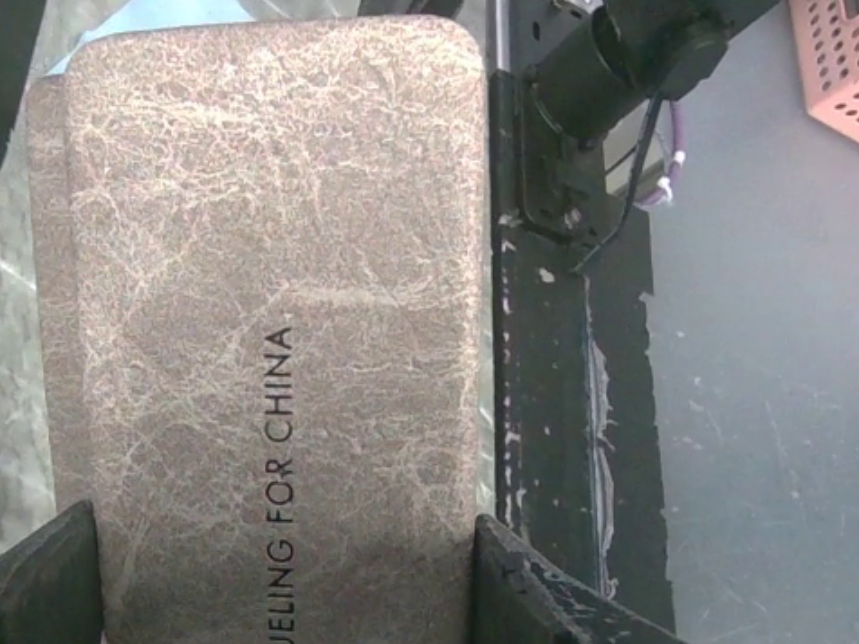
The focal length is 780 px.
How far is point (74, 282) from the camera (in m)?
0.128
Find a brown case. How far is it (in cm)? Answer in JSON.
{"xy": [260, 154], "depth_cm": 11.6}
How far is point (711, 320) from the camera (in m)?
0.538
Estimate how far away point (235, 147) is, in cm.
11.7
